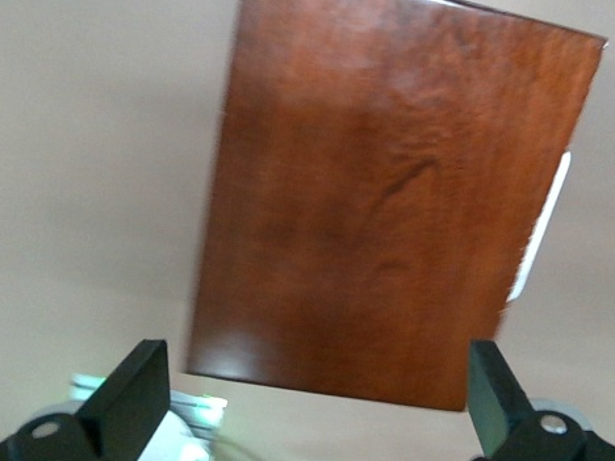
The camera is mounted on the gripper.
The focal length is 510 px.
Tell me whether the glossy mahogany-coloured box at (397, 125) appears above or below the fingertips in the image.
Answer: above
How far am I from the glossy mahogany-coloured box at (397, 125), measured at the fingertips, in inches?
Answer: 9 inches
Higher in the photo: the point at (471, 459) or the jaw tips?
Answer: the jaw tips
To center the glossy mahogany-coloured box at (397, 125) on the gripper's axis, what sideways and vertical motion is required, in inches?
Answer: right 2 inches / up 3 inches
